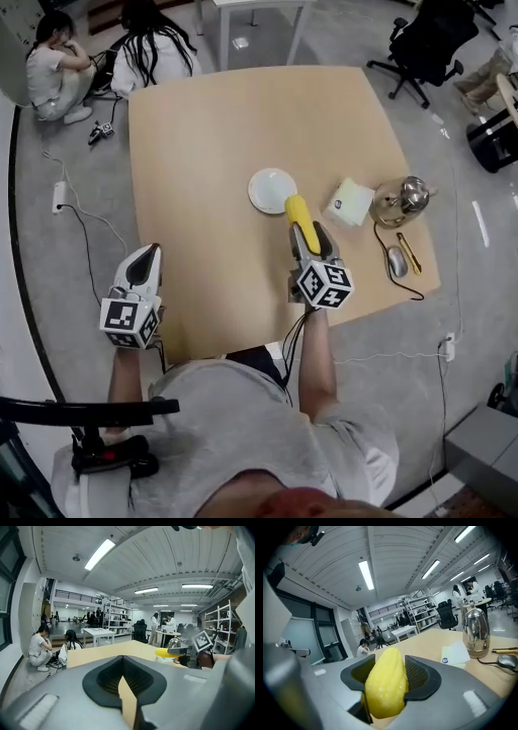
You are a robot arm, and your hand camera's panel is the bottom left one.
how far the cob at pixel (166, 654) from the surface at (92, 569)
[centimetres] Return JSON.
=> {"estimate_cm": 277.2}
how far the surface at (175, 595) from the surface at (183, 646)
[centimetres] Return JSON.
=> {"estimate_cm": 284.7}
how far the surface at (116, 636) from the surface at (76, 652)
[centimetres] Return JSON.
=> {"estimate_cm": 367.0}
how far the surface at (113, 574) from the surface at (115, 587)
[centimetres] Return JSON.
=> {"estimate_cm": 123.6}
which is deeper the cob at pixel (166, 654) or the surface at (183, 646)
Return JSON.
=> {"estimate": "surface at (183, 646)"}
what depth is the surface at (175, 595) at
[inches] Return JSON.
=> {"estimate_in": 133.0}
